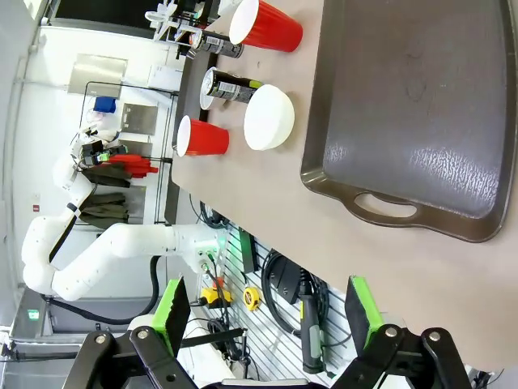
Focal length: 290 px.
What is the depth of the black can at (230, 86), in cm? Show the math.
Real size: about 4.7 cm
Endpoints: (227, 99), (234, 76)
Apparent size = sqrt((234 - 227)^2 + (99 - 76)^2) = 24 px
Distance from the camera = focal length * real size / apparent size = 290 * 4.7 / 24 = 56.8 cm
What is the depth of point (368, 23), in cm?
33.6
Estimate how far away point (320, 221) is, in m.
0.422
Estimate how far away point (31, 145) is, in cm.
300.9
